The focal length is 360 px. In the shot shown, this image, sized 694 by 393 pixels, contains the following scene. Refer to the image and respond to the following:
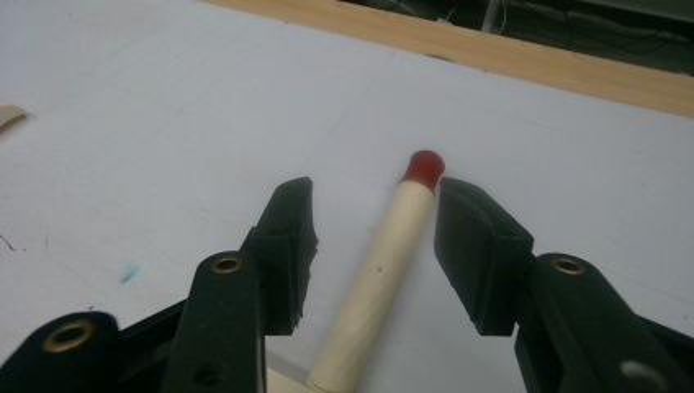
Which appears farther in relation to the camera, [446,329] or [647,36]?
[647,36]

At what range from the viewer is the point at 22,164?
0.249 metres

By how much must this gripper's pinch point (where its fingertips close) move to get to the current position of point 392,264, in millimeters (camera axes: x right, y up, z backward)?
(13, -26, -56)

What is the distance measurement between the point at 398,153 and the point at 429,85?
7.9 centimetres

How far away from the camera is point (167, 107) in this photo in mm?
282

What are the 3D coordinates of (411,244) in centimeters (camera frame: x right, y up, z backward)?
(3.3, -2.5, -18.0)

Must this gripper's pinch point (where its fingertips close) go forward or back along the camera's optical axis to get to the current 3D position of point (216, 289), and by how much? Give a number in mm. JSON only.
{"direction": "back", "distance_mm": 48}

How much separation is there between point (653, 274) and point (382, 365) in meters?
0.151

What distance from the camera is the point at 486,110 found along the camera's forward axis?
266 mm

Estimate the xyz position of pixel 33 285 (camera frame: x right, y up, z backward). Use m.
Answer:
(-0.171, -0.049, -0.193)

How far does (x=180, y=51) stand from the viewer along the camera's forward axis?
33.1 centimetres

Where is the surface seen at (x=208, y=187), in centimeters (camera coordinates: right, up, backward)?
(-8.9, 0.6, -23.1)

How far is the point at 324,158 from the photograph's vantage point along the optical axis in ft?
0.799

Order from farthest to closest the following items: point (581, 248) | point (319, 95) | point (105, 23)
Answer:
1. point (105, 23)
2. point (319, 95)
3. point (581, 248)

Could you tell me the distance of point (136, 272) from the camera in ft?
0.644

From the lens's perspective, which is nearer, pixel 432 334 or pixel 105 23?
pixel 432 334

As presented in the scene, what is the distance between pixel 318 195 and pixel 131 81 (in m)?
0.212

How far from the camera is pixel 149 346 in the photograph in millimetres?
65

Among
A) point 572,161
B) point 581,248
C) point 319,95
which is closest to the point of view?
point 581,248

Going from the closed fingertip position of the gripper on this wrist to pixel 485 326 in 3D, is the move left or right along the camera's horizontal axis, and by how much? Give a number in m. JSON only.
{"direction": "right", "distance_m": 0.022}

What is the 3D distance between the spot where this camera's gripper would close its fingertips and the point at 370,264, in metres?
0.063

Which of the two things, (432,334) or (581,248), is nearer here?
(432,334)

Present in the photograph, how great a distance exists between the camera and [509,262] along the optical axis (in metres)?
0.074

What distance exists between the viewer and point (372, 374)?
16.2cm

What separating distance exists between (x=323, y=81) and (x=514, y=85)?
0.154 metres

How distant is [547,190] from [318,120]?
6.38 inches

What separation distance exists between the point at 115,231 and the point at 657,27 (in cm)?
199.9
